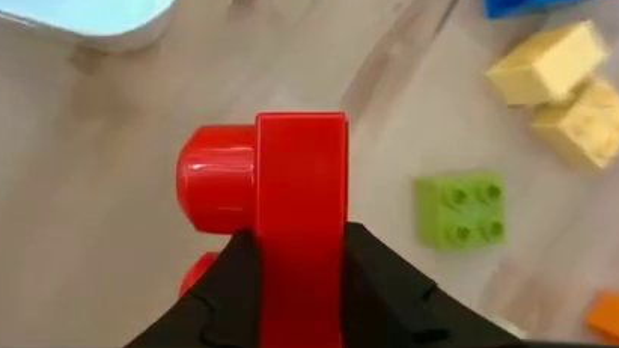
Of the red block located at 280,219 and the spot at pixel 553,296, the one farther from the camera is the spot at pixel 553,296.
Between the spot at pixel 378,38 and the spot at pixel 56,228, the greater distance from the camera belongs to the spot at pixel 378,38.
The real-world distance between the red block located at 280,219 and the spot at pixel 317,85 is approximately 5.2 in.
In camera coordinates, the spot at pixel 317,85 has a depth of 8.7 in.
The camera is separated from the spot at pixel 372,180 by 9.1 in.
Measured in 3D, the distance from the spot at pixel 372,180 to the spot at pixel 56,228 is 5.6 in.
